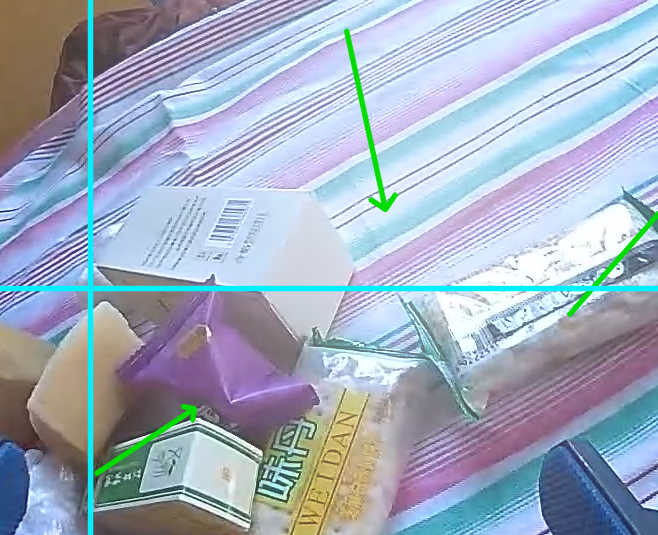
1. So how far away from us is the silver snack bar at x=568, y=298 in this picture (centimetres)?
20.0
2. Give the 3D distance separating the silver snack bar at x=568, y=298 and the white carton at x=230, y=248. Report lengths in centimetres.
13.0
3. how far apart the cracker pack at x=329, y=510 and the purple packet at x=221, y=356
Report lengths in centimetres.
6.5
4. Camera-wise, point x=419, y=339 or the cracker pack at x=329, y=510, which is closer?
cracker pack at x=329, y=510
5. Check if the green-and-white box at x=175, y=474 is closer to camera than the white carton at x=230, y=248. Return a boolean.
True
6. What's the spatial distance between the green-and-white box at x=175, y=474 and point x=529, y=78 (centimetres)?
25.7
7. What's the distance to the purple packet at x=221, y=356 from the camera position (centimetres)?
21.2
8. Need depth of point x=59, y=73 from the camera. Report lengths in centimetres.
63.1
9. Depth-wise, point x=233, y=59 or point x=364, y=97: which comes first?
point x=364, y=97
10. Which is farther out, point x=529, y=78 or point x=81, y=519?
point x=529, y=78
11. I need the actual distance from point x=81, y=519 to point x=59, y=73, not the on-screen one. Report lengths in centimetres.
56.6
